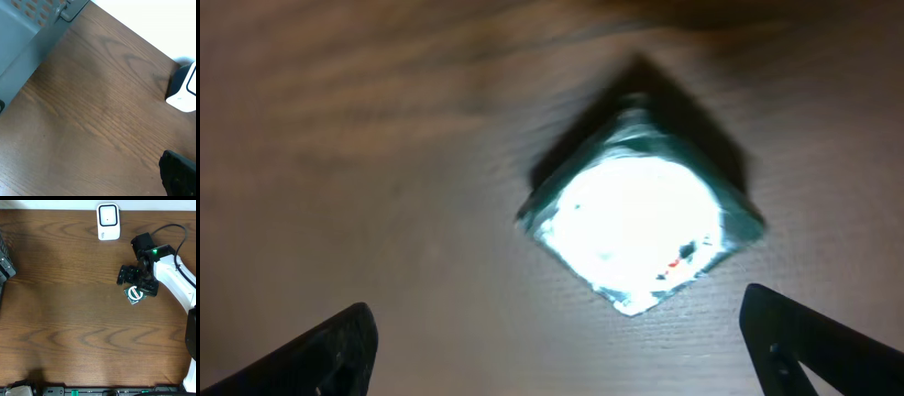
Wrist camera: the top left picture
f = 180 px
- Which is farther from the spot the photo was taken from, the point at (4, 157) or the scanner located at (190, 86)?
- The scanner located at (190, 86) is further.
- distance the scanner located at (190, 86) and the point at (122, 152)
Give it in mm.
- My estimate is 255 mm.
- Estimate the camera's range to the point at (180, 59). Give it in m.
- Roughly 0.596 m from the viewpoint.
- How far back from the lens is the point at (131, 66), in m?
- About 0.536 m from the camera.
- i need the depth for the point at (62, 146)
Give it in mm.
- Estimated at 392 mm.
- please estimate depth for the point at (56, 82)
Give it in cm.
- Approximately 42.3 cm.
